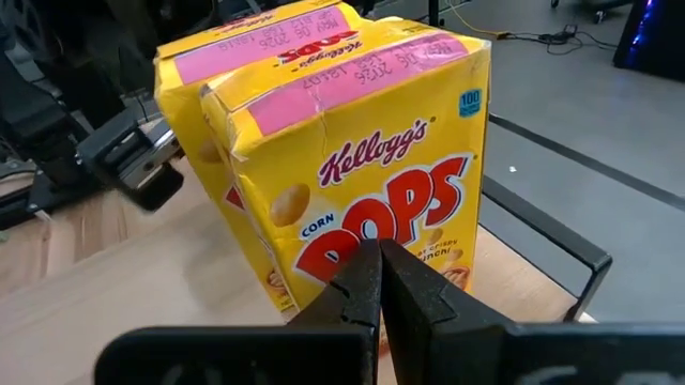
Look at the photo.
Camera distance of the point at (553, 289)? 6.5 inches
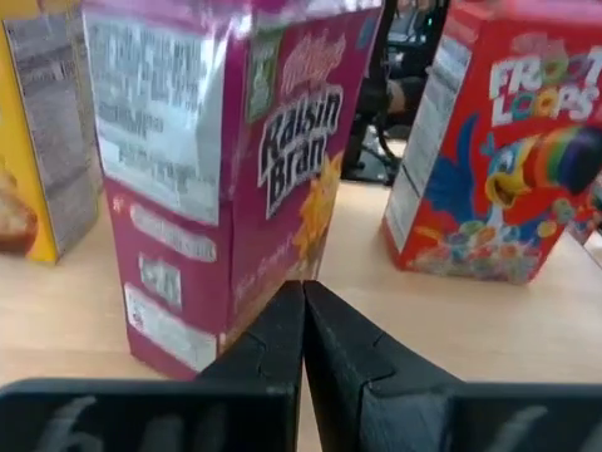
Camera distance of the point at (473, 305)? 8.1 inches
